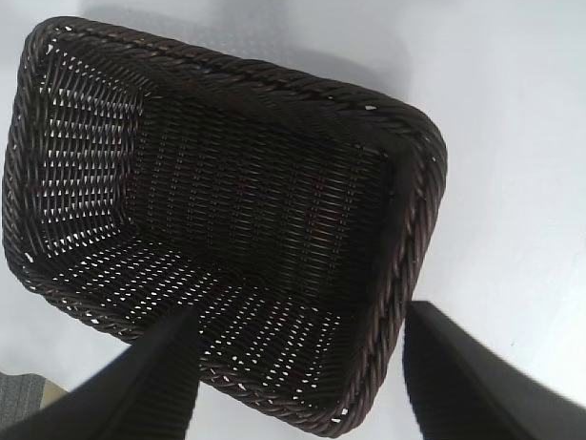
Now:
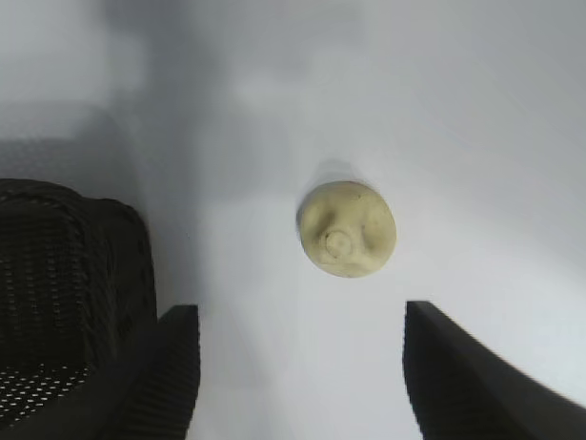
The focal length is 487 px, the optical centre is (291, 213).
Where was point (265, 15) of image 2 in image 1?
out of view
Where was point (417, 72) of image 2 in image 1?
out of view
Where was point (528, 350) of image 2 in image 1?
out of view
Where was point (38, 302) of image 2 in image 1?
[265, 220]
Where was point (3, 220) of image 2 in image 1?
[256, 129]
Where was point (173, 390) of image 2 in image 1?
on the gripper
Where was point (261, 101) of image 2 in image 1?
out of view
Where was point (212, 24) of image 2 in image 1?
out of view
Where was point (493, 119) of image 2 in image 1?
out of view
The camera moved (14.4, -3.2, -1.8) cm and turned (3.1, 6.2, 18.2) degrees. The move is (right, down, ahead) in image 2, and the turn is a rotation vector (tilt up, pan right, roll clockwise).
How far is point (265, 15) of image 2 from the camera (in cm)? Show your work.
Match in image 1: out of view, so can't triangulate
Depth by eye ≈ 33.3 cm
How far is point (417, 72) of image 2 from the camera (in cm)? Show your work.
Match in image 1: out of view, so can't triangulate
Depth by eye ≈ 31.6 cm
